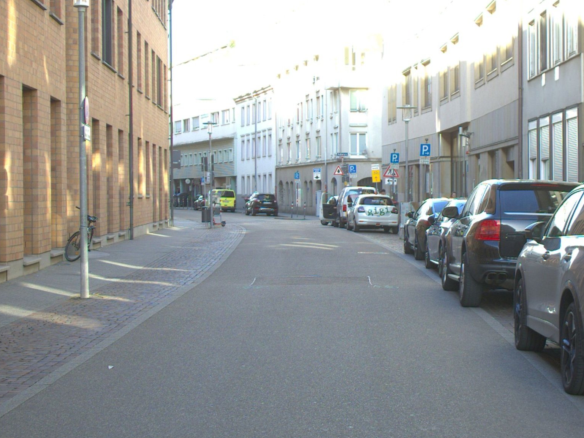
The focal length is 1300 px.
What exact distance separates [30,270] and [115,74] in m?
14.0

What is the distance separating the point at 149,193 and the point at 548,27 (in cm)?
1840

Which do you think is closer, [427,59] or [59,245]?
[59,245]

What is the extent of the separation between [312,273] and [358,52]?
5732 cm

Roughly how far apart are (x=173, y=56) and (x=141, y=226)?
52.1 feet

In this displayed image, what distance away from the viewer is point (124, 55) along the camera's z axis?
128 ft

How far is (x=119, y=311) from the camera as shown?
1636cm

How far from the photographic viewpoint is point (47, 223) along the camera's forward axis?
25.1 meters

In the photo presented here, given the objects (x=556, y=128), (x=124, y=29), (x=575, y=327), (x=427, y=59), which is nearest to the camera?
(x=575, y=327)

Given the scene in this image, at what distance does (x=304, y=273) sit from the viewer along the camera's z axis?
75.0 ft

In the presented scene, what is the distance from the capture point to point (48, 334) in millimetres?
14074

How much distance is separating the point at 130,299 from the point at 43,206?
7.41 m

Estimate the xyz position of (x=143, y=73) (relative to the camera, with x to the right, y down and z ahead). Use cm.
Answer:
(-481, -467, 4228)

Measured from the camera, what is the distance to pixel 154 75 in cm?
4761

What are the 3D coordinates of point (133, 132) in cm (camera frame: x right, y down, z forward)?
(-506, -276, 4156)

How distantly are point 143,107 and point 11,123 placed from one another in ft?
66.4

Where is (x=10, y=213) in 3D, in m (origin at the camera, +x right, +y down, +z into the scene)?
(-4.77, -0.09, 22.10)

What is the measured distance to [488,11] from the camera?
43.0 meters

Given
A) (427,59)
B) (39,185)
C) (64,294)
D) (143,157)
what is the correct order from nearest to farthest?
1. (64,294)
2. (39,185)
3. (143,157)
4. (427,59)

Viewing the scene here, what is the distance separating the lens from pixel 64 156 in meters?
28.0

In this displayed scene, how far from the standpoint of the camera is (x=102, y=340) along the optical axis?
13.2 meters

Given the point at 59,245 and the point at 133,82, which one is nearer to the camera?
the point at 59,245

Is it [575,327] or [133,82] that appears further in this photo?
[133,82]
